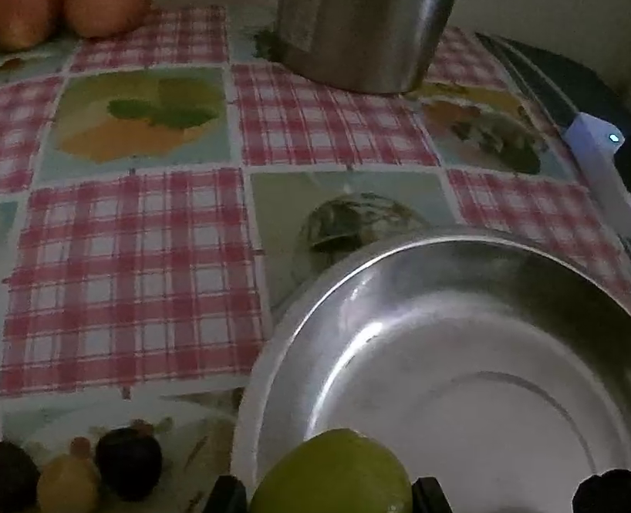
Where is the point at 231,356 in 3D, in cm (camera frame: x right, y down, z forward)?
(-3.6, 4.1, 19.4)

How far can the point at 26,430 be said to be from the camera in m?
0.158

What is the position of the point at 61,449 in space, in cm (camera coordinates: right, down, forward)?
(-10.2, 7.1, 15.7)

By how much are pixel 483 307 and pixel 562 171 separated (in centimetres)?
17.5

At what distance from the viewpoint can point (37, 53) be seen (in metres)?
0.327

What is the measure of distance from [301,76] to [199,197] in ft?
0.494

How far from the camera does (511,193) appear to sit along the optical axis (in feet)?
0.969

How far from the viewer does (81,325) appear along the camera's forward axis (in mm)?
190

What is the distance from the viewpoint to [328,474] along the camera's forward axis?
91 millimetres

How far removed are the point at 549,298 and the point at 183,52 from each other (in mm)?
309

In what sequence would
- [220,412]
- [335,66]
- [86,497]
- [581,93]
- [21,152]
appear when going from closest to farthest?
[86,497], [220,412], [21,152], [335,66], [581,93]

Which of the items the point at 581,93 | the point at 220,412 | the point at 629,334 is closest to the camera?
the point at 220,412

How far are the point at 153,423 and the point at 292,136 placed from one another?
0.616 ft

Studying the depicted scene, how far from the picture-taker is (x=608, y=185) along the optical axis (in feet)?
1.010

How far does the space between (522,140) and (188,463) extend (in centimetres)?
32.3

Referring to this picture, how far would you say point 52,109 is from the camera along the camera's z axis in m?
0.276

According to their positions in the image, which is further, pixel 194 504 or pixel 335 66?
pixel 335 66

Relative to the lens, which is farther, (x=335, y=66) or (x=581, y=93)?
(x=581, y=93)

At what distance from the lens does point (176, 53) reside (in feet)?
1.101

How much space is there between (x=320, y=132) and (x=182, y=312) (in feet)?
0.490

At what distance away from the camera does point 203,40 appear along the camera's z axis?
356mm

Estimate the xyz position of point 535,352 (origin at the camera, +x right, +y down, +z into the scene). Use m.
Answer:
(0.112, 0.045, 0.219)

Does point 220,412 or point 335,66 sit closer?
point 220,412
